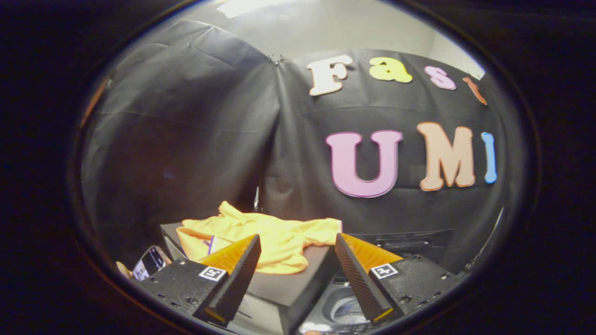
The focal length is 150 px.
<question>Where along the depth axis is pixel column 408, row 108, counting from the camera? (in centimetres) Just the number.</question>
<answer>46.9</answer>
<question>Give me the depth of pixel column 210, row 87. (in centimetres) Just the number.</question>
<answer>44.8</answer>
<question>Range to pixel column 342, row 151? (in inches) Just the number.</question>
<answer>24.0</answer>
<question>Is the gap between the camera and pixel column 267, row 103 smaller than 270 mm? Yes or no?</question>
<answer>No</answer>
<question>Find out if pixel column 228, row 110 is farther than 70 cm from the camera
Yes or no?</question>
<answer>No</answer>
